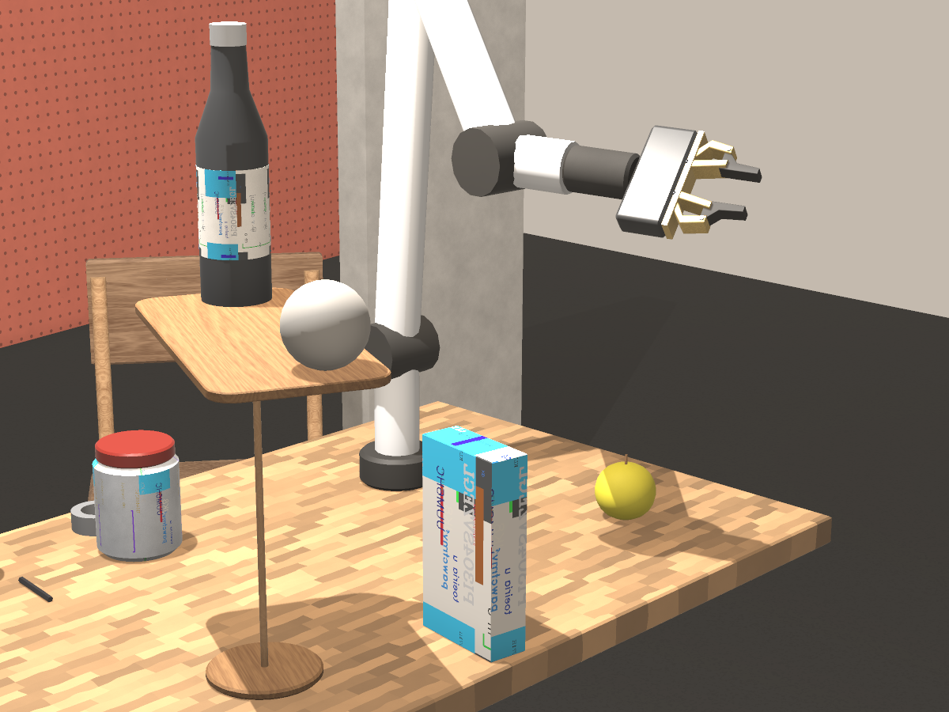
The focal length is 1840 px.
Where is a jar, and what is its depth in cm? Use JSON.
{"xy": [137, 495], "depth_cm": 174.4}
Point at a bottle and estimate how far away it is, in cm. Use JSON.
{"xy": [232, 180], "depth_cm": 150.8}
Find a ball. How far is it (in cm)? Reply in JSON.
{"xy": [325, 325], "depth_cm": 132.0}
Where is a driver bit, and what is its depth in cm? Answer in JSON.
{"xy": [35, 589], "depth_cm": 169.2}
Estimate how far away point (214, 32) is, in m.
1.493
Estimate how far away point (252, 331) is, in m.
1.462
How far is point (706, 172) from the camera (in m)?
1.604
